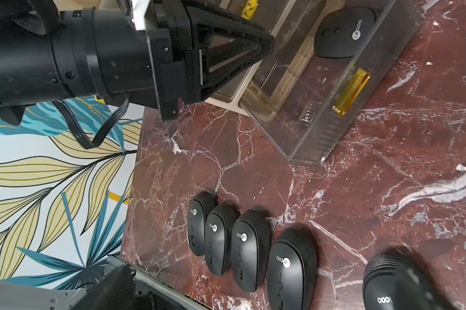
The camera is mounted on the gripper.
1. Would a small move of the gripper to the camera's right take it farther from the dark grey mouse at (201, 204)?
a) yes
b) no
a)
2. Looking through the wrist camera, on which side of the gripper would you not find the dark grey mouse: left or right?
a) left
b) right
b)
